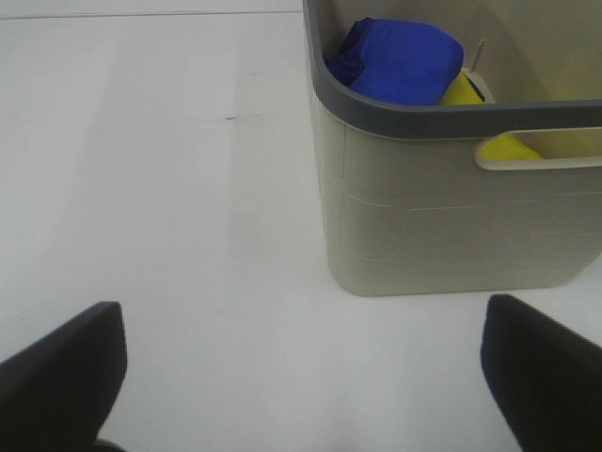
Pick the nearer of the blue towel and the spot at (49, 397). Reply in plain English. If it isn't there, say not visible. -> The spot at (49, 397), by the look of it.
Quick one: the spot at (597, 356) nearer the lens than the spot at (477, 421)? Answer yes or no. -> Yes.
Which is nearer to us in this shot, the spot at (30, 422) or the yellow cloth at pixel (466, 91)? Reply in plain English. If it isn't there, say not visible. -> Pretty sure it's the spot at (30, 422).
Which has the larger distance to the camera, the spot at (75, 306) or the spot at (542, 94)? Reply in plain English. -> the spot at (542, 94)
